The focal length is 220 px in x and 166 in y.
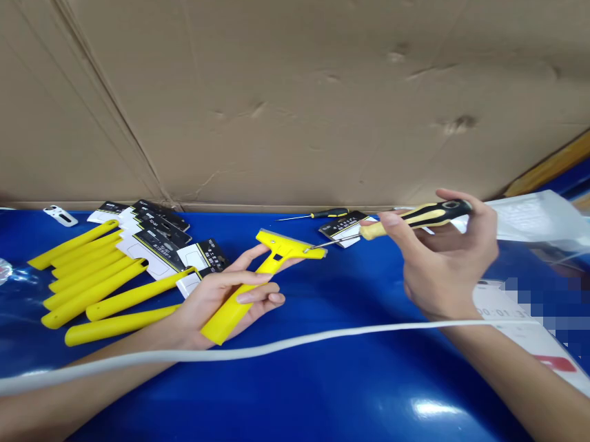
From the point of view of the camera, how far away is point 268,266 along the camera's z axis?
285 mm

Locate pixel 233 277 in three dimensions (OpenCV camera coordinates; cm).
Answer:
(-7.2, 8.7, 24.8)

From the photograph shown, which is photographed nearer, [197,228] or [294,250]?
[294,250]

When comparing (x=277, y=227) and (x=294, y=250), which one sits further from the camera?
(x=277, y=227)

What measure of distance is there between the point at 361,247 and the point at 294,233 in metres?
0.12

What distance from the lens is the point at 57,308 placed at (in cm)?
24.5

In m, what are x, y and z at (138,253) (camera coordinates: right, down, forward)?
(-0.247, 0.070, 0.308)

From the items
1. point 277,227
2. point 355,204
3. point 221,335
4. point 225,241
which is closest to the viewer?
point 221,335

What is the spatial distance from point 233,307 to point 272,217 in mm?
265

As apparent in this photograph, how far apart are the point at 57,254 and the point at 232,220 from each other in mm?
311

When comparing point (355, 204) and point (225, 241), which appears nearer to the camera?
point (225, 241)

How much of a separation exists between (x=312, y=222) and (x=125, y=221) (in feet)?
1.19

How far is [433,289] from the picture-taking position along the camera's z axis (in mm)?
243

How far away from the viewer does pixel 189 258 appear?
0.33 m

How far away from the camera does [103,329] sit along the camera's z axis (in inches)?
9.22

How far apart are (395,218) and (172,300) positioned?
0.33 m

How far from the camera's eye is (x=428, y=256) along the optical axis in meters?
0.24

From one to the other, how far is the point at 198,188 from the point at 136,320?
0.909 ft

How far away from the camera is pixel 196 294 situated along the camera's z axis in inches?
9.27

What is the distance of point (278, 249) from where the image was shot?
0.31 meters

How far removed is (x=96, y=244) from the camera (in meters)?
0.32

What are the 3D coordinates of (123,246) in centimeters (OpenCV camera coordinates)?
(-27.2, 5.5, 30.6)

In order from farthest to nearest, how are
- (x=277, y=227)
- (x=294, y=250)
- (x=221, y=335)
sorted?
(x=277, y=227) > (x=294, y=250) > (x=221, y=335)
